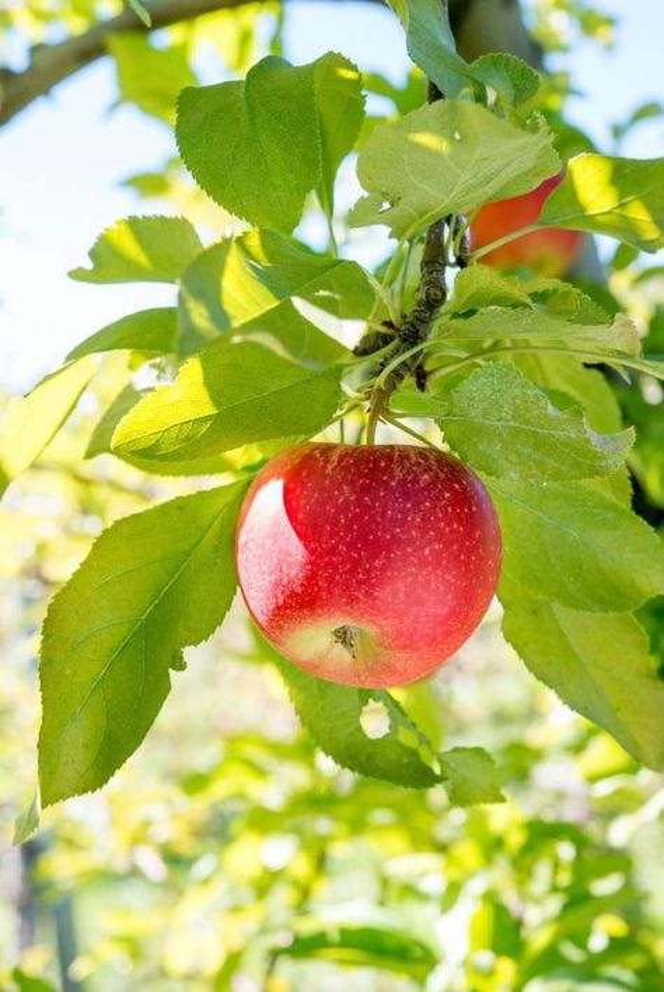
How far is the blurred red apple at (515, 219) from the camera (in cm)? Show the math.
Opposite edges: (469, 234), (582, 234)
Physical span ≈ 5.0 cm
Span in the image = 582 - 469 = 113 px
Focal length ≈ 2820 px
Depth = focal length × physical span / span in the image = 2820 × 5.0 / 113 = 124.8 cm
